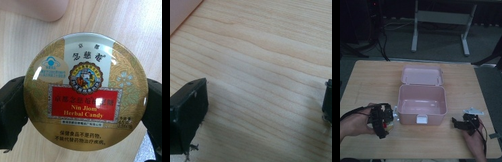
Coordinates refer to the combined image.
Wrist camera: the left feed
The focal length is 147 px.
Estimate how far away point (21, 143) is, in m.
0.240
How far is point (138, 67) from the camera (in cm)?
7.6
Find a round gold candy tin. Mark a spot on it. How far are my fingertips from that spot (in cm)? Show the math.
Where the fingertips would meet: at (80, 90), depth ≈ 11.4 cm
Round gold candy tin: at (86, 67), depth ≈ 7.7 cm
Ahead = object depth − fingertip depth = 7.7 − 11.4 = -3.7 cm
Right of the fingertips ≈ 0.0 cm
Down from the fingertips ≈ -1.4 cm
Straight-line distance = √(ahead² + right² + down²) = √((-3.7)² + 0.0² + (-1.4)²) = 4.0 cm
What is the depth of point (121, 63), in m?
0.076
